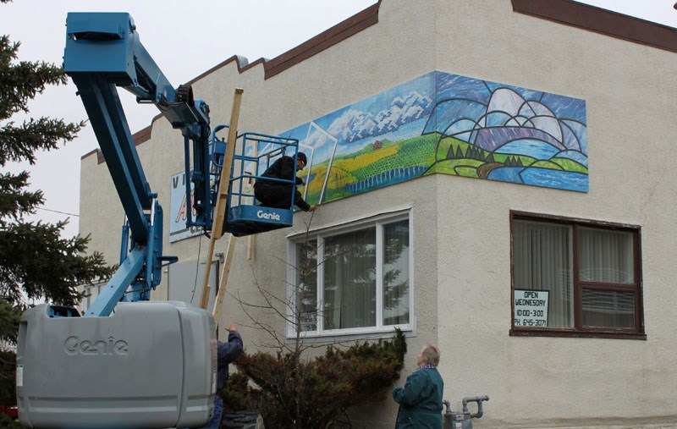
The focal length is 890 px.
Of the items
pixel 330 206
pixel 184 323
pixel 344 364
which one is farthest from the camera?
pixel 330 206

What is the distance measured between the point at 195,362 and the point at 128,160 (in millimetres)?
2947

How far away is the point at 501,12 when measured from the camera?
11836 millimetres

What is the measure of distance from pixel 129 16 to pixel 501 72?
224 inches

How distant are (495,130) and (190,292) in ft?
22.7

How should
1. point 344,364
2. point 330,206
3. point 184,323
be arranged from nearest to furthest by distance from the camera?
point 184,323
point 344,364
point 330,206

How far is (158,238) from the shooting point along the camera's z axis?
9469mm

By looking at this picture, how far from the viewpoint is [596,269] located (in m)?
12.4

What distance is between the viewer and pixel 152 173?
61.1 ft

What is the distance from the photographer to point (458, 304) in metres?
10.8

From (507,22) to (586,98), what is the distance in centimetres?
163

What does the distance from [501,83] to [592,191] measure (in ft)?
6.58

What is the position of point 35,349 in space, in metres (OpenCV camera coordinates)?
(-2.15, 0.96, 6.27)

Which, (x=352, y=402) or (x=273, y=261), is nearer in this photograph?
(x=352, y=402)

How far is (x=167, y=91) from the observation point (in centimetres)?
936

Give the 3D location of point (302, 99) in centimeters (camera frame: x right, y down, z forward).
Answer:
(-56, -180, 1387)

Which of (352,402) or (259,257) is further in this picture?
(259,257)

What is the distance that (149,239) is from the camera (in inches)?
351

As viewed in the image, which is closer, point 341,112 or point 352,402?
point 352,402

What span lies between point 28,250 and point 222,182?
8.42ft

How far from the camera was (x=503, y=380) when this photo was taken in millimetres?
10945

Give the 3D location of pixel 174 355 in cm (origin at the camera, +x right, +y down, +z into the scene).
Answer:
(-116, 100, 627)

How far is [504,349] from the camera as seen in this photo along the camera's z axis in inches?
434
